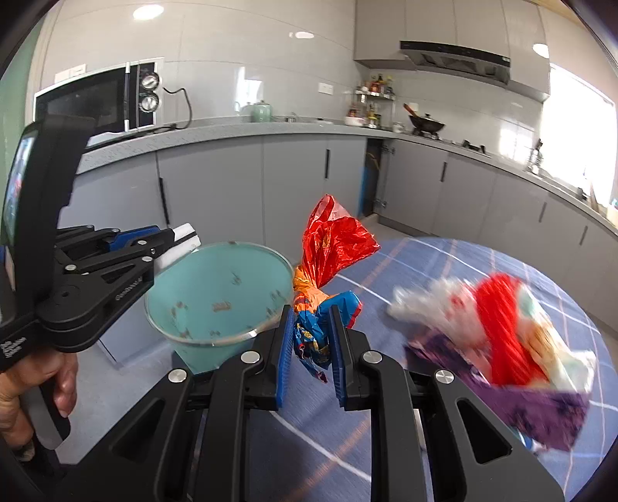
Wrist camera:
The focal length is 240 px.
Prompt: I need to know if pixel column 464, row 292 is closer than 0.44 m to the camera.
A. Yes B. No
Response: A. Yes

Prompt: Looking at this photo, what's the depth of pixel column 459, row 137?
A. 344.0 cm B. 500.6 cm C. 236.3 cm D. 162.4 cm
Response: D. 162.4 cm

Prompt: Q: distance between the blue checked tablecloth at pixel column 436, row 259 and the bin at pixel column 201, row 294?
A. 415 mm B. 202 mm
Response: A. 415 mm

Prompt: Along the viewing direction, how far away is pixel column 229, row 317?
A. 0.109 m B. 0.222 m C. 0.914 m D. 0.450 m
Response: D. 0.450 m

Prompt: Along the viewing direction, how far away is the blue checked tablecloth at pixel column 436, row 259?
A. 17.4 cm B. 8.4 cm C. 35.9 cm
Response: C. 35.9 cm

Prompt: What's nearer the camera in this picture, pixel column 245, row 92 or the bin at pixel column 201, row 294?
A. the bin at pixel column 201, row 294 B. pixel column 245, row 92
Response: A. the bin at pixel column 201, row 294

